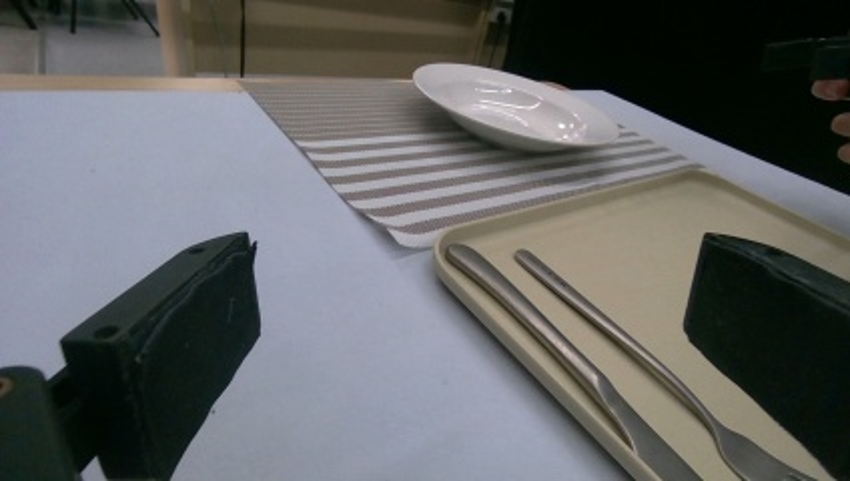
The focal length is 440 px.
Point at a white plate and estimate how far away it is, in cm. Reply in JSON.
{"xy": [526, 115], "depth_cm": 49.7}
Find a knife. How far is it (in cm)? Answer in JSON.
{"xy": [638, 435], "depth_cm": 17.1}
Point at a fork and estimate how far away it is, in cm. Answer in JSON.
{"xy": [750, 461], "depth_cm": 17.4}
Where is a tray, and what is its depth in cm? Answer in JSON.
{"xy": [614, 235], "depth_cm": 31.8}
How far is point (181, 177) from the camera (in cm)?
26.7
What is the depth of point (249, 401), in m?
0.159
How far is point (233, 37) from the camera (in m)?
1.398
